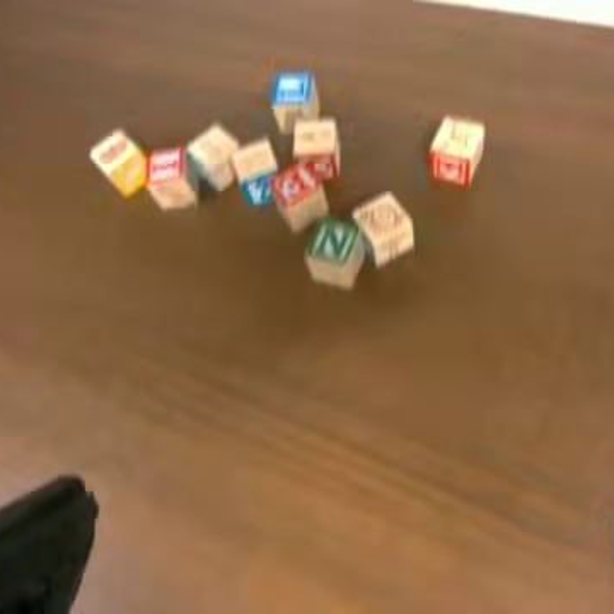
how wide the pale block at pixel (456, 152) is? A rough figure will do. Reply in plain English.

About 3 cm.

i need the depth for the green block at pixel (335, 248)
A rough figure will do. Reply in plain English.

It's 36 cm away.

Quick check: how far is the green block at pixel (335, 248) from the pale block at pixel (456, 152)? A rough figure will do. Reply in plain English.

I get 11 cm.

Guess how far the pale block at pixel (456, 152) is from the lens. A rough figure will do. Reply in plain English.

The camera is 38 cm from the pale block at pixel (456, 152).

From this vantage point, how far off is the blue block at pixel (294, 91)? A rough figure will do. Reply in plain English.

It's about 43 cm away.

